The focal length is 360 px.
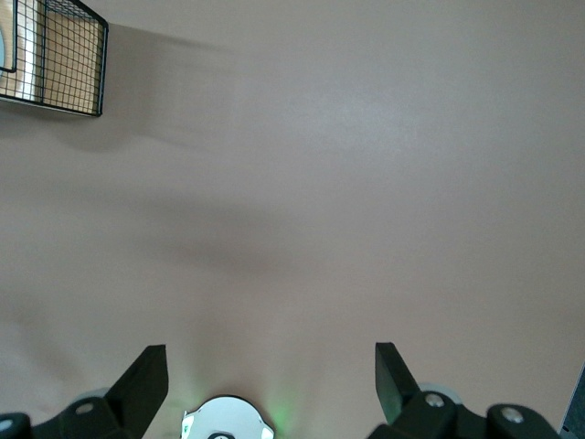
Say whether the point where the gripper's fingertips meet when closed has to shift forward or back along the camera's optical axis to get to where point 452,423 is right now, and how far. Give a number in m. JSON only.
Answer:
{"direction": "back", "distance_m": 0.068}

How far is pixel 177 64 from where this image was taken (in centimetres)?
60.0

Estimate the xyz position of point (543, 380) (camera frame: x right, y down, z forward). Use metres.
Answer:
(0.495, 0.317, 0.697)

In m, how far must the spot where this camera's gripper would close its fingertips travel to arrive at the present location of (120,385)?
0.07

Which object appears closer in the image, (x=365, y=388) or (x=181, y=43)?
(x=181, y=43)

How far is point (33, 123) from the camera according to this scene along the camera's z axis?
620 millimetres

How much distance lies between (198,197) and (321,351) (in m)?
0.38

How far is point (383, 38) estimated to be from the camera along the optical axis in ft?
1.93

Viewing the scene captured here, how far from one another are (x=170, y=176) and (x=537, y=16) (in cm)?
67.8

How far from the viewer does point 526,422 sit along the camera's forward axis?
0.300 feet

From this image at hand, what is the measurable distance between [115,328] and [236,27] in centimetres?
59.9

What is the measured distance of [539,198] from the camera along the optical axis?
63.3 centimetres

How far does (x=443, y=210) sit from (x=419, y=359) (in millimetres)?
298

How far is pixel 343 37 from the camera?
59.0 cm

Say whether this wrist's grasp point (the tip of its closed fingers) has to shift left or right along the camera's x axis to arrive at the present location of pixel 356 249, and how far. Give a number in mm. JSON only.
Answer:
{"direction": "right", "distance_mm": 126}

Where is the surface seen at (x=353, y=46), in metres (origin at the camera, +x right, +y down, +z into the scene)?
(0.099, -0.294, 0.592)

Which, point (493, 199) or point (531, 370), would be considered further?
point (531, 370)

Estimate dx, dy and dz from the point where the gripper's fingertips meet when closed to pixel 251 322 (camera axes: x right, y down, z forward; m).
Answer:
(-0.072, 0.136, 0.518)

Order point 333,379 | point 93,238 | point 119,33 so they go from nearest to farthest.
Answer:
1. point 119,33
2. point 93,238
3. point 333,379

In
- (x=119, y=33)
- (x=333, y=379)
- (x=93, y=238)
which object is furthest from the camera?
(x=333, y=379)

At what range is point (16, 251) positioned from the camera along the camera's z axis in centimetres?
66.1

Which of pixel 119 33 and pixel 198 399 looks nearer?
pixel 119 33

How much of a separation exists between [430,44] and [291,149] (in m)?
0.29

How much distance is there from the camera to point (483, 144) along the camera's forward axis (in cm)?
61.7

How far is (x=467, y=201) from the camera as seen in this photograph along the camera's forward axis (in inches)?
25.03

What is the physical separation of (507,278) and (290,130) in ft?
1.61

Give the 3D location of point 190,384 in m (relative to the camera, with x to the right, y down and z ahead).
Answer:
(-0.209, 0.329, 0.707)
